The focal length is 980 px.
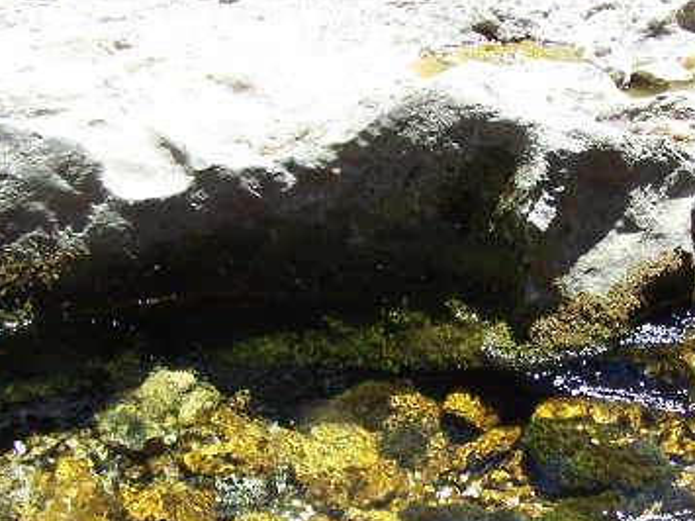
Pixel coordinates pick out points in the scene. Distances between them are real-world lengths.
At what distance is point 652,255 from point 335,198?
1.32 metres

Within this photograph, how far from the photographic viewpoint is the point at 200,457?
3.82m

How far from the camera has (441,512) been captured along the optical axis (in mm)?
3569

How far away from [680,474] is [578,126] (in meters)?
1.43

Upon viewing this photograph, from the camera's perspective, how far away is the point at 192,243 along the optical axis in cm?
407

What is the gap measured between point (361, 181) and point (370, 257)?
1.14 feet

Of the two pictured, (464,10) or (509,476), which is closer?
(509,476)

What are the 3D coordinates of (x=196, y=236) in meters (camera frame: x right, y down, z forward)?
(-0.60, -0.09, 4.05)

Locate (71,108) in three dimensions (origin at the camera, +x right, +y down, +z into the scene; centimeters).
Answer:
(-108, -59, 406)

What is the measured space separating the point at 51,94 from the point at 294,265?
1165 millimetres

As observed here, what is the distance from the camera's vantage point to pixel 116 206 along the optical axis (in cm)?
393

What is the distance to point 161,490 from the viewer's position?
146 inches

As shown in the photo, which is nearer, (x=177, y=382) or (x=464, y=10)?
(x=177, y=382)

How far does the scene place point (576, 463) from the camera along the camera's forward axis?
3622 mm

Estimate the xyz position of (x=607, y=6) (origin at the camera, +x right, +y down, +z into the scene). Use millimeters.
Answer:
(1321, -1281, 4912)

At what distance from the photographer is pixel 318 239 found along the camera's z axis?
4.10 metres

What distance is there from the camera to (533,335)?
3964 mm

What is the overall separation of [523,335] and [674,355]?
0.65m

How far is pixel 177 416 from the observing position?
3.97 metres

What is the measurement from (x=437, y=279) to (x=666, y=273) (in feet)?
3.16
